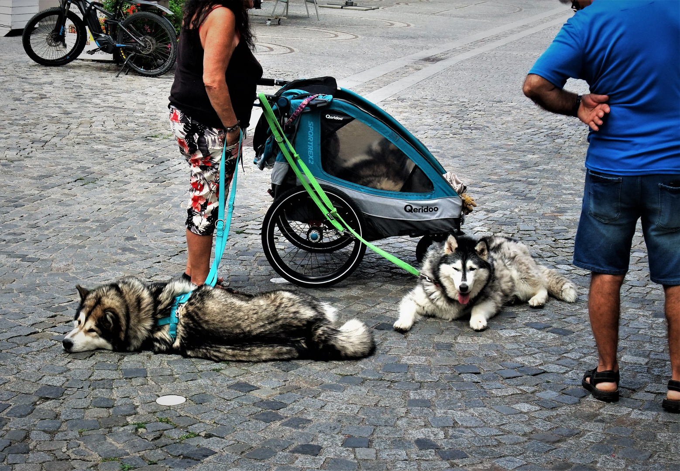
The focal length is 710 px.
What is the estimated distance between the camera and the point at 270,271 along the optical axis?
573cm

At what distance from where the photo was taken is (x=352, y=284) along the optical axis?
554 centimetres

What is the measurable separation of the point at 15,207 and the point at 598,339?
5.44m

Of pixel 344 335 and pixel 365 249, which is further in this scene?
pixel 365 249

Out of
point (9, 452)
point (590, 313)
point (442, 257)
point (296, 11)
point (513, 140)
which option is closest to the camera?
point (9, 452)

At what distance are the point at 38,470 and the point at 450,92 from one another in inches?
423

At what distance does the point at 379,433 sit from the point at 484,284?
1659 mm

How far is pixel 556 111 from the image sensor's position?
375 cm

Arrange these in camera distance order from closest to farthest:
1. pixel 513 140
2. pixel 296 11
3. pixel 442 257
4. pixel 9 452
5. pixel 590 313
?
pixel 9 452 < pixel 590 313 < pixel 442 257 < pixel 513 140 < pixel 296 11

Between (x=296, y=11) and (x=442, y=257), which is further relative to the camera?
(x=296, y=11)

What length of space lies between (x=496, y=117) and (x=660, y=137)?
309 inches

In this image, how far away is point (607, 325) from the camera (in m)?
3.84

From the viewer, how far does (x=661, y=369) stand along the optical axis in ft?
13.8

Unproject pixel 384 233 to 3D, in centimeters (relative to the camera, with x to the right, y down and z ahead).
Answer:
(34, -1, 539)

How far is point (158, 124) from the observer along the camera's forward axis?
395 inches

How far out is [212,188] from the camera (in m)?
4.88

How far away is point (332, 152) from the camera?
5297 millimetres

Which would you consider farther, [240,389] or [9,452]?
[240,389]

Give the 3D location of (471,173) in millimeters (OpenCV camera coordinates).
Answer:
(1561, -738, 8430)

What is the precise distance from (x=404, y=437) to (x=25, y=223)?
14.6ft

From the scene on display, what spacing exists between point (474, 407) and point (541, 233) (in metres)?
3.18

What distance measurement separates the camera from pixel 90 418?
3.57 meters

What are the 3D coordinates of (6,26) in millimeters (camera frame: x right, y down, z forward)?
(-7501, -4701, 15992)
